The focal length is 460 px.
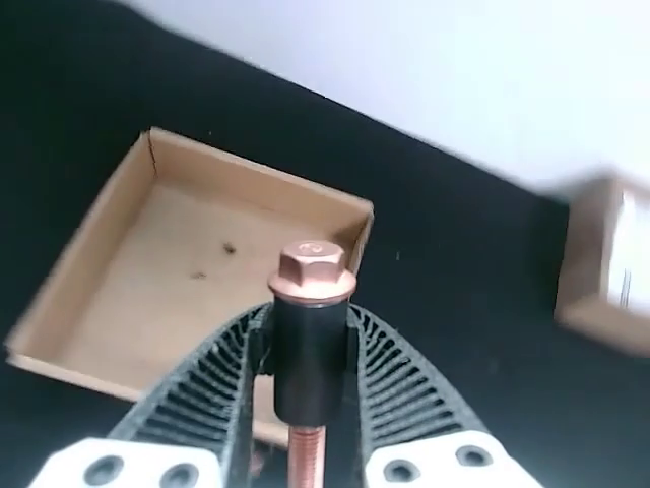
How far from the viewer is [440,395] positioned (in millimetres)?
90

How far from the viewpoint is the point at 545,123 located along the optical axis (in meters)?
0.35

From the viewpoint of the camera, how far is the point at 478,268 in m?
0.35

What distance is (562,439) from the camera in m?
0.30

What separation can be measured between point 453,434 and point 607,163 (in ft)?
1.16

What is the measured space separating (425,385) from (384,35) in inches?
12.03

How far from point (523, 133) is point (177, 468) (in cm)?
36.4

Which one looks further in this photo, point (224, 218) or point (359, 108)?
point (359, 108)

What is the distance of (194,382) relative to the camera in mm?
95

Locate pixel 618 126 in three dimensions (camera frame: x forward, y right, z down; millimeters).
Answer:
(330, 212, -79)

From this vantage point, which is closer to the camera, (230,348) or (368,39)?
(230,348)

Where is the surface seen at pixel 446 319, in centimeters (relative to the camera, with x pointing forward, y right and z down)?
(32.9, 9.0, 5.9)

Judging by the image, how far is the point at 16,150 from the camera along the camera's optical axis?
0.34 meters

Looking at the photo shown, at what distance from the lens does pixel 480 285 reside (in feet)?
1.14

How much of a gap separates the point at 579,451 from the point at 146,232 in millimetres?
324

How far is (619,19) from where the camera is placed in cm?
27.6

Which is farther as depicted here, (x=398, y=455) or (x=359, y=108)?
(x=359, y=108)

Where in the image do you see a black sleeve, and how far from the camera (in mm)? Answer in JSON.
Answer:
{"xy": [308, 355], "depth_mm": 115}
